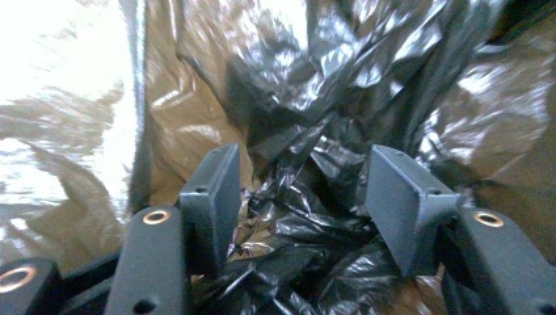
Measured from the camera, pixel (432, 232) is 7.6 centimetres away.
